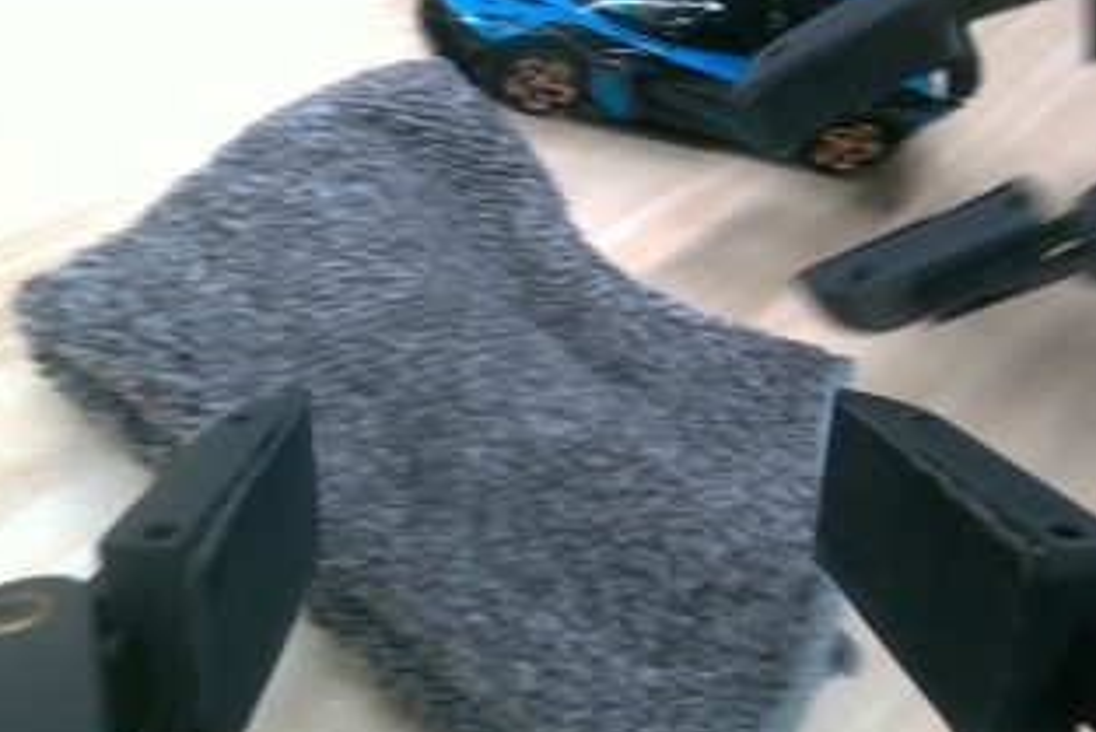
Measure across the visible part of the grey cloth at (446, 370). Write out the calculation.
Physical span ≈ 14.3 cm
Opposite edges: (216, 157), (807, 704)
Apparent span = √((807 − 216)² + (704 − 157)²) = 805 px
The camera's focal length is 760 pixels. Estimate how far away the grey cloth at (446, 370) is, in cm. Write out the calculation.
Depth = focal length × physical span / apparent span = 760 × 14.3 / 805 = 13.5 cm
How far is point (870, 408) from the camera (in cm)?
9.0
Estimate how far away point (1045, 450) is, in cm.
19.6
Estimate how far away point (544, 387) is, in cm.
14.8
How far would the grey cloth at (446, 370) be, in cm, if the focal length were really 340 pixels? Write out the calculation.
Depth = focal length × physical span / apparent span = 340 × 14.3 / 805 = 6.0 cm
